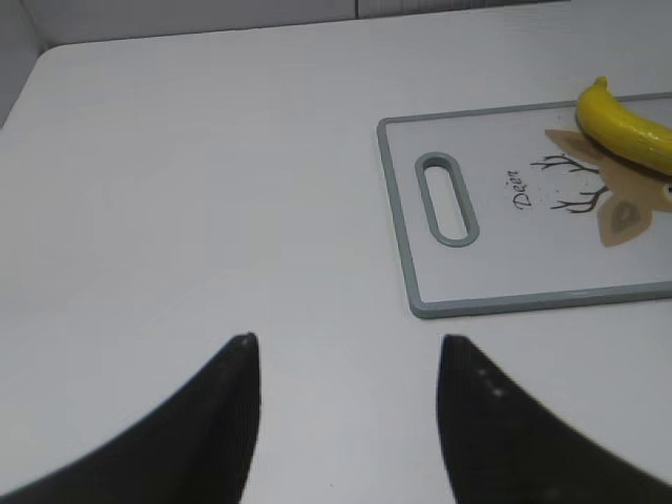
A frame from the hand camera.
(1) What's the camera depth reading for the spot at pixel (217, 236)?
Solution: ~444mm
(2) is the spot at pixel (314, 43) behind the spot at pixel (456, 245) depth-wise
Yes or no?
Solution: yes
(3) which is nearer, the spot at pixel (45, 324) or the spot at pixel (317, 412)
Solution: the spot at pixel (317, 412)
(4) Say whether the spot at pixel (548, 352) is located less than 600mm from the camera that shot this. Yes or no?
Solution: yes
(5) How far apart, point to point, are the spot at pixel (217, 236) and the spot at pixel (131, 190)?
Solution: ~108mm
